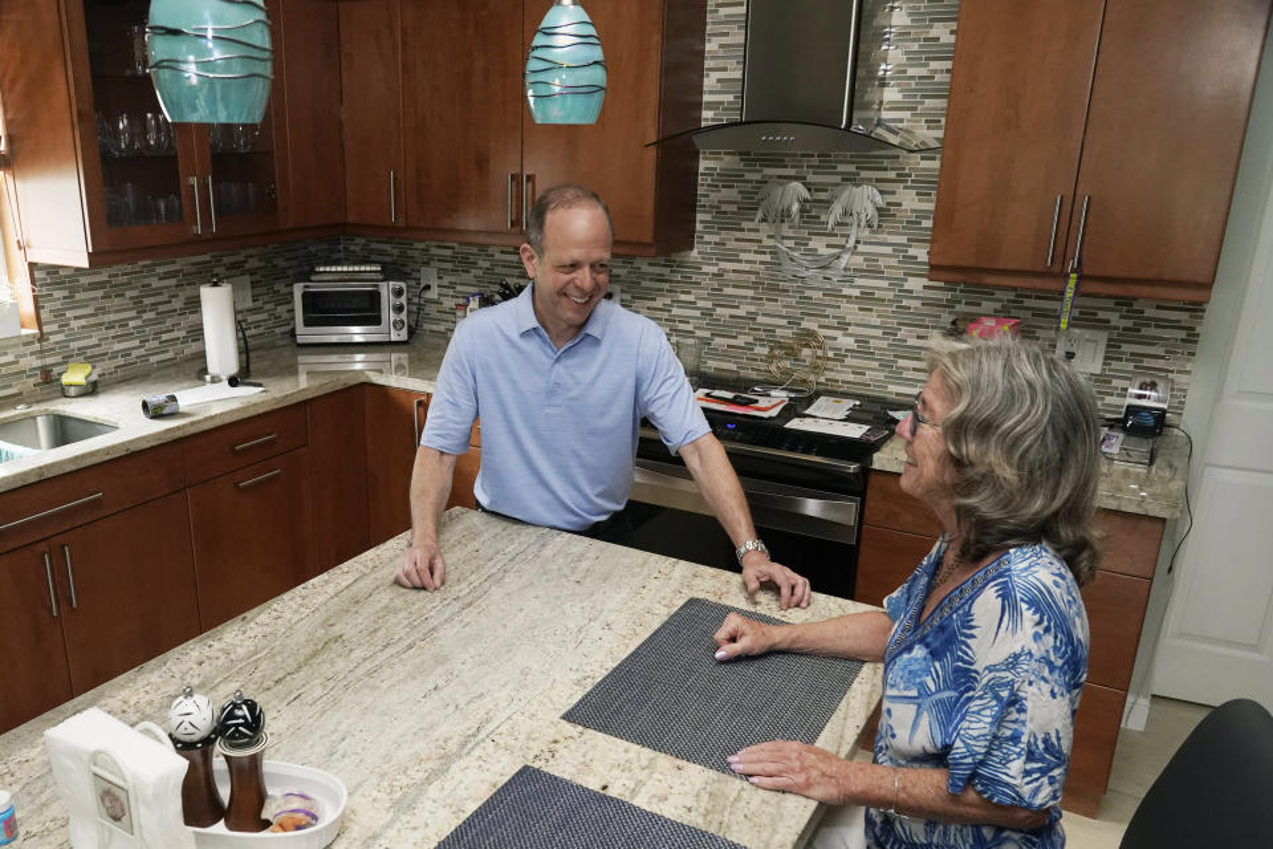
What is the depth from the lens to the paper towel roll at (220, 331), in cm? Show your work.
Opposite edges: (215, 284), (224, 380)
Physical span across the view ≈ 32.3 cm
Span in pixels = √((224 - 215)² + (380 - 284)²) = 96 px
Focal length ≈ 920 px
Distance = focal length · physical span / span in pixels = 920 · 32.3 / 96 = 309.5 cm
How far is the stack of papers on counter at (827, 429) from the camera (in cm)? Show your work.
Opposite edges: (789, 421), (866, 432)
Physical span across the view ≈ 23.9 cm
Span in pixels = √((866 - 789)² + (432 - 421)²) = 78 px
Distance = focal length · physical span / span in pixels = 920 · 23.9 / 78 = 281.9 cm
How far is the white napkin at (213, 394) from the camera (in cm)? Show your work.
Opposite edges: (178, 403), (260, 385)
Physical span across the view ≈ 27.4 cm
Span in pixels = √((260 - 178)² + (403 - 385)²) = 84 px
Distance = focal length · physical span / span in pixels = 920 · 27.4 / 84 = 300.1 cm
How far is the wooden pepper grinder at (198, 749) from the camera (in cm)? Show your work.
Opposite edges: (188, 687), (199, 827)
Physical span across the view ≈ 15.1 cm
Span in pixels = √((199 - 188)² + (827 - 687)²) = 140 px
Distance = focal length · physical span / span in pixels = 920 · 15.1 / 140 = 99.2 cm
